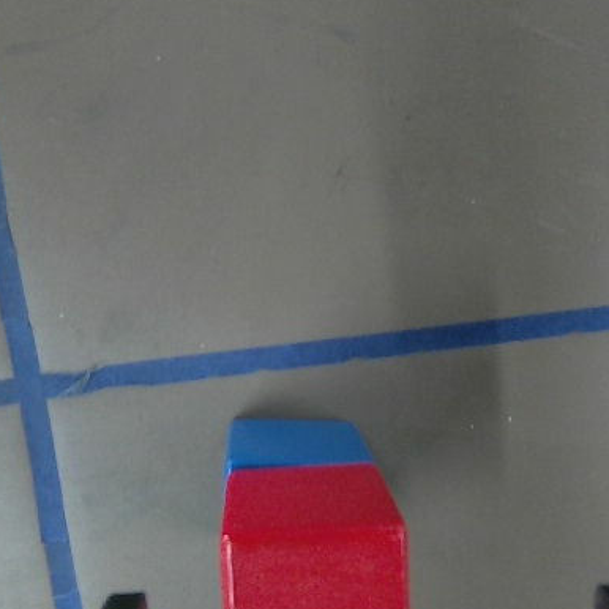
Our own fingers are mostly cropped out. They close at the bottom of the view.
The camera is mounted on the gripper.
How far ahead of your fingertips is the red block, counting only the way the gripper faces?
0.034 m

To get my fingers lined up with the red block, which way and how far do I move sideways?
Left 0.011 m

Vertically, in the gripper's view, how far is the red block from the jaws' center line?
Up 0.002 m

